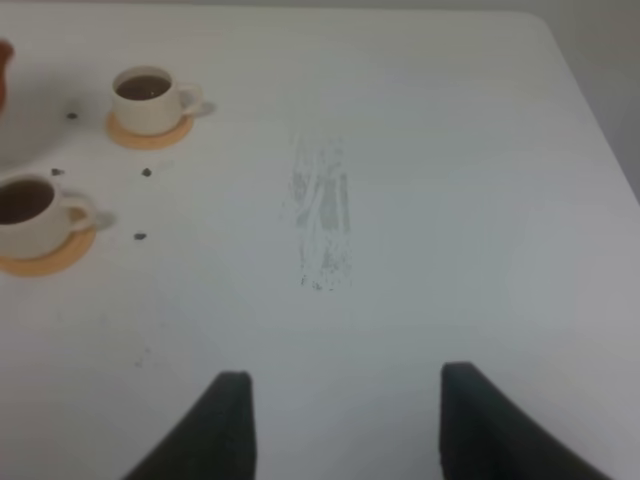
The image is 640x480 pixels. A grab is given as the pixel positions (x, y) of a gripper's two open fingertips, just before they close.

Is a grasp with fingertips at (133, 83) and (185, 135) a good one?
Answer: Yes

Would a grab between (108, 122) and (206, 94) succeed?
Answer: Yes

